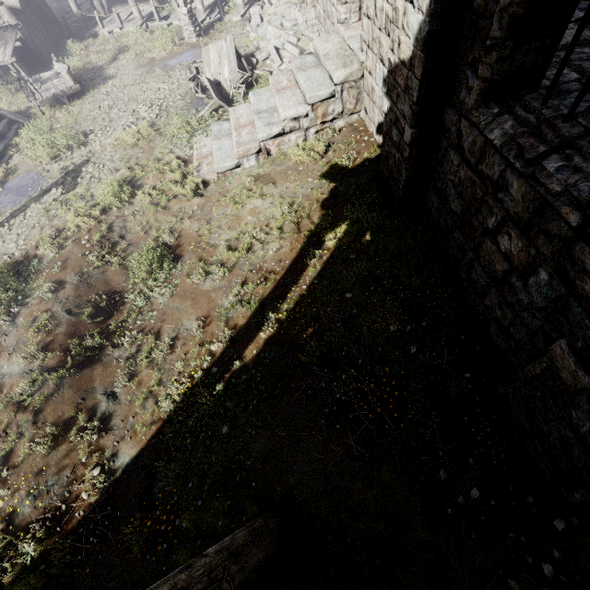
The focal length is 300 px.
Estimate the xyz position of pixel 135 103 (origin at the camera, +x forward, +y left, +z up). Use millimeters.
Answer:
(12289, 6625, 7969)

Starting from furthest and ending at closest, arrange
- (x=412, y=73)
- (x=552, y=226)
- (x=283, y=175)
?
(x=283, y=175) → (x=412, y=73) → (x=552, y=226)

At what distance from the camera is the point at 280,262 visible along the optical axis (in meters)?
6.73

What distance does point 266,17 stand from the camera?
13422 mm

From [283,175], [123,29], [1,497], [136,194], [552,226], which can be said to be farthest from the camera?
[123,29]

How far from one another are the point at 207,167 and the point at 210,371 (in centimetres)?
640

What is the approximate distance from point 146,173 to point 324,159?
5806mm

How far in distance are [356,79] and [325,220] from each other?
3.80 meters

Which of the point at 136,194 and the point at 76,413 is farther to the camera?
the point at 136,194

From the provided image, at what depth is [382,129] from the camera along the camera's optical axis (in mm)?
6941

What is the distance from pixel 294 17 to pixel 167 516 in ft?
53.5

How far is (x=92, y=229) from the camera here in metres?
8.50

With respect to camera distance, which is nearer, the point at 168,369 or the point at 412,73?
the point at 412,73

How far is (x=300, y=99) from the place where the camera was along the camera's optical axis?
7898mm

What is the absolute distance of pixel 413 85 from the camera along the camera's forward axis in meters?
4.29

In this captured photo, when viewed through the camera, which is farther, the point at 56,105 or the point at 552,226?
the point at 56,105

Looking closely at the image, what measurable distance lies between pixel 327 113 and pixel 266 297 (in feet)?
17.5

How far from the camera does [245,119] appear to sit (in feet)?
29.4

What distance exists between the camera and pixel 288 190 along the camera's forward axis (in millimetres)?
7664

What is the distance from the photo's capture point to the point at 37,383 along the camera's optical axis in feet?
19.7

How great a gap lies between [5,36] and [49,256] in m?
17.0

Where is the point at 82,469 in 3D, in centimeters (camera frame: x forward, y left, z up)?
(529, 381, -313)

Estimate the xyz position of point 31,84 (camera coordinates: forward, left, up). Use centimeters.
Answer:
(1341, 1197, 958)
